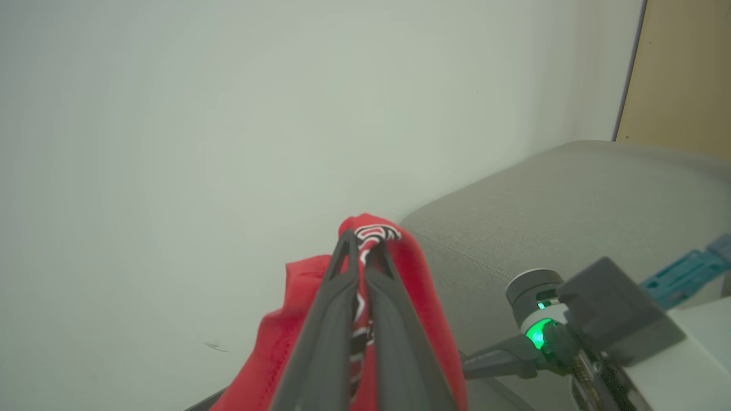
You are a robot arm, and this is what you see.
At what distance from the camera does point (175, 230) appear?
49.3 cm

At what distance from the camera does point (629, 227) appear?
50.1 cm

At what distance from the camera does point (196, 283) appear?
53.8 cm

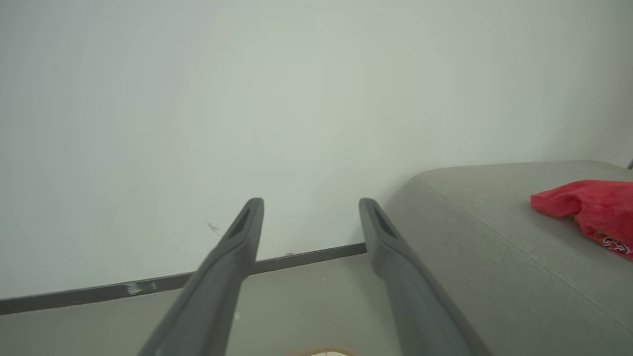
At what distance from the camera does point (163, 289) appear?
59.3 cm

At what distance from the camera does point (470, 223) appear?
45.5 cm

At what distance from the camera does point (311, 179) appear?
59.4 cm

